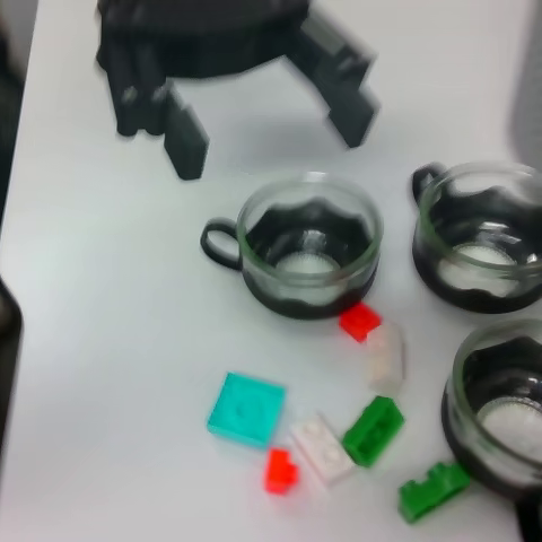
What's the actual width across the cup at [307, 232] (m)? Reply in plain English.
roughly 0.080 m
